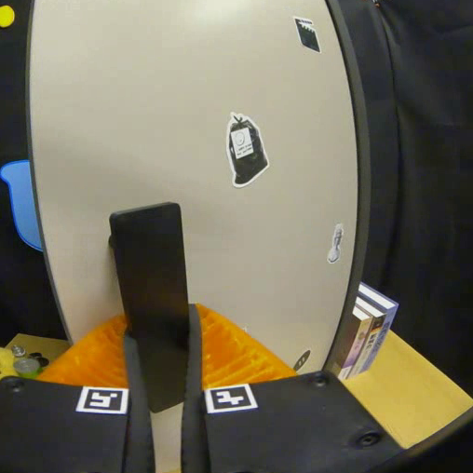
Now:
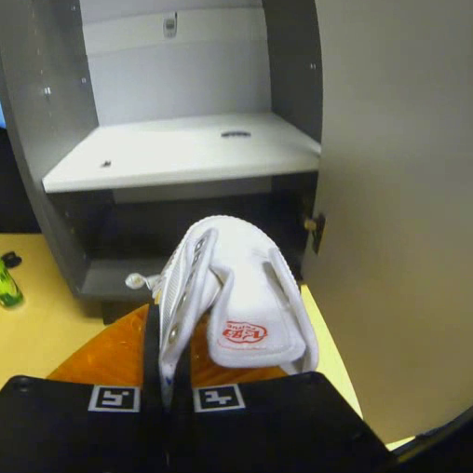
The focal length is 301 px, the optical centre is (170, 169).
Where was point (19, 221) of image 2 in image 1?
[46, 331]
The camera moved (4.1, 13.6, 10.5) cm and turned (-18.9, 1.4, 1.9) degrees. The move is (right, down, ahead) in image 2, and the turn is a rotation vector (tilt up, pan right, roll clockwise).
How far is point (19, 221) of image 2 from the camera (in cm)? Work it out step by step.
In image 1: (46, 331)
Lens distortion: too large to triangulate
Estimated depth ~ 79.4 cm
